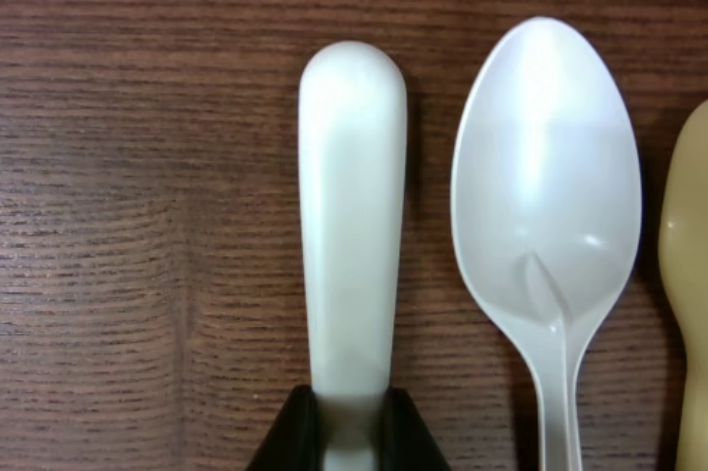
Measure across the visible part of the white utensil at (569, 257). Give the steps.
True span: about 3.5 cm
Edges: (457, 257), (633, 257)
Apparent span = 633 - 457 = 176 px
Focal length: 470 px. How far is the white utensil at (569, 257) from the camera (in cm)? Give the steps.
Depth = focal length * true span / apparent span = 470 * 3.5 / 176 = 9.3 cm
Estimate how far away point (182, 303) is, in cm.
9.8
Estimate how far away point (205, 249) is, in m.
0.098
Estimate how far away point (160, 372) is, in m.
0.097
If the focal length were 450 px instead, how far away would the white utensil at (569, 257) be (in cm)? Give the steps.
Depth = focal length * true span / apparent span = 450 * 3.5 / 176 = 8.9 cm
